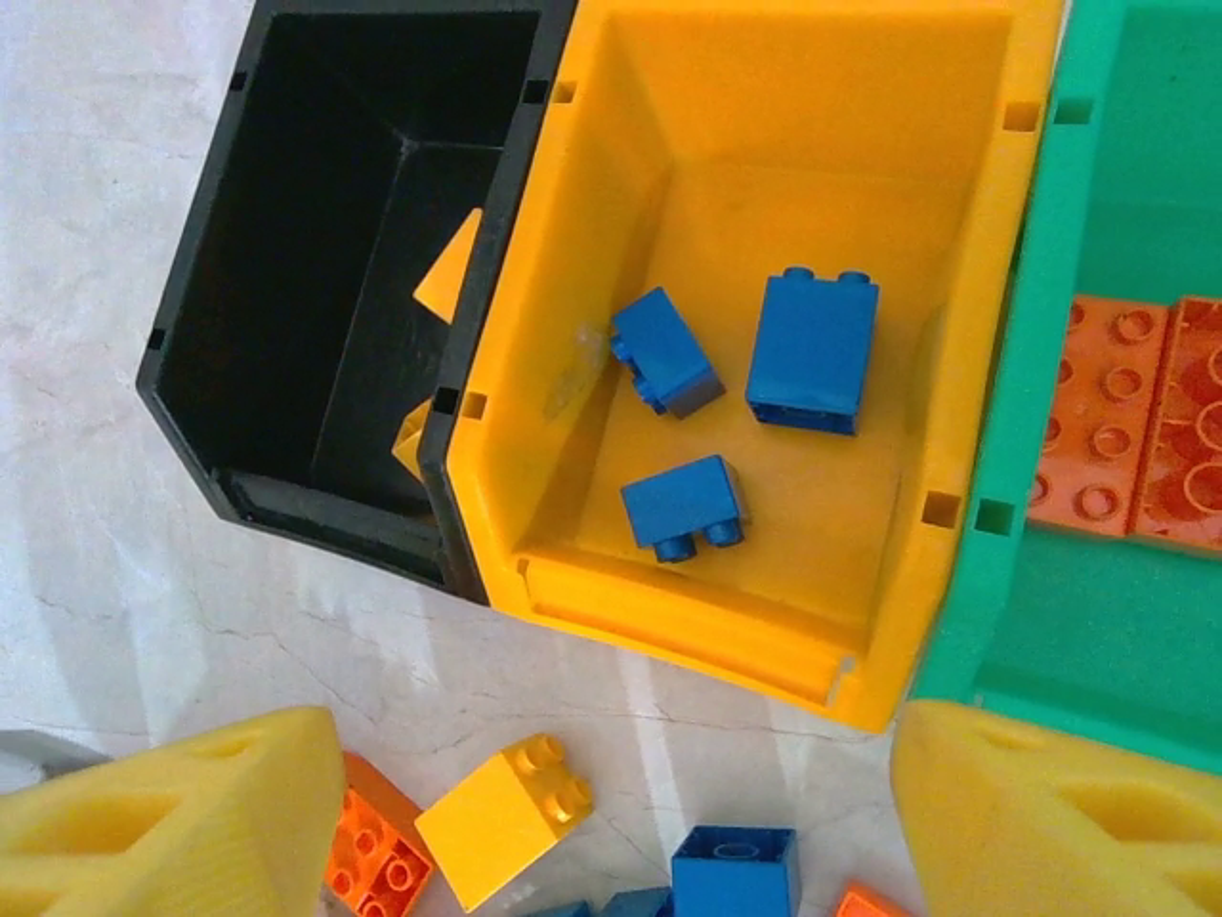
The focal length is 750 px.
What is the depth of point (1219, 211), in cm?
21.3
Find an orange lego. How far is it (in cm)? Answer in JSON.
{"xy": [1083, 488], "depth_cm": 19.6}
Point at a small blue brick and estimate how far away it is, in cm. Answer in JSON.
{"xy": [690, 501], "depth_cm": 21.9}
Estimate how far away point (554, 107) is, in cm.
20.2
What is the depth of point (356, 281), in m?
0.31
